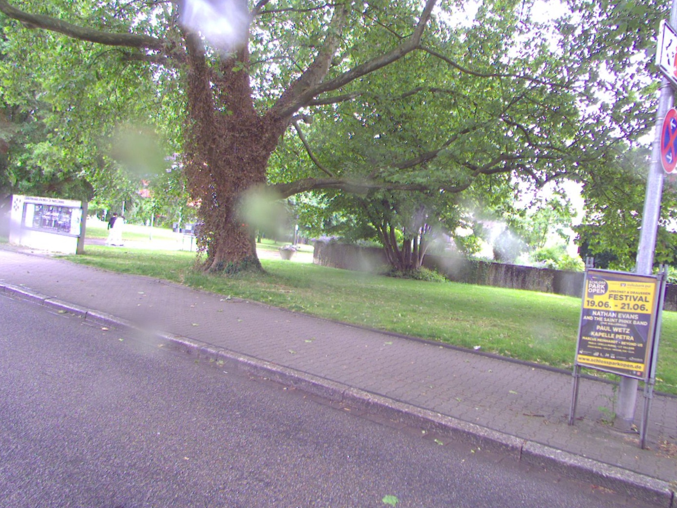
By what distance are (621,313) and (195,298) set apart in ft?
28.2

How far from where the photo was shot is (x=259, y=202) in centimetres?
1401

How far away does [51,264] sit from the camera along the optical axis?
48.6 ft

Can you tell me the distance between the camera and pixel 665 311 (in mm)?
3919

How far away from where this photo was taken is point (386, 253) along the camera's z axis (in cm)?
2732

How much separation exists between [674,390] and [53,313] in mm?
9702

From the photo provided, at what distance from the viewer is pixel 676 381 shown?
617 cm

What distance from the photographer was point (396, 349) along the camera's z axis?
738 centimetres

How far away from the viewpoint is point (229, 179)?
13030mm

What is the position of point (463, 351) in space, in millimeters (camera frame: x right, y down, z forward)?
(2010, 1507, 7493)

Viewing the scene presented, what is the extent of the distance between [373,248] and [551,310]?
49.0ft

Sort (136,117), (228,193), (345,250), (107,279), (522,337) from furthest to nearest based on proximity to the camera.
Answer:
(345,250)
(136,117)
(228,193)
(107,279)
(522,337)

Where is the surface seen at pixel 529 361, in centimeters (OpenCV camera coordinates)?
(288, 157, 698)

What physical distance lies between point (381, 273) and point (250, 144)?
1424 centimetres

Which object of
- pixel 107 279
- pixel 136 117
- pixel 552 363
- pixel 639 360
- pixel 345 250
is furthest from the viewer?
pixel 345 250

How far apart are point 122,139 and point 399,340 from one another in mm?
15152

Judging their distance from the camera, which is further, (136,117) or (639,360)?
(136,117)

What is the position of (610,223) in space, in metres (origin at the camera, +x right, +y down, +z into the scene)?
(10.48, -1.12, 17.64)

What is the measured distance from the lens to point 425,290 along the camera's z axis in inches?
696

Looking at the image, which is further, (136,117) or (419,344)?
(136,117)

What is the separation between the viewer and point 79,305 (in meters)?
8.82

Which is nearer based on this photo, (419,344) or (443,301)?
(419,344)

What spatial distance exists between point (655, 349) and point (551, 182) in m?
12.8
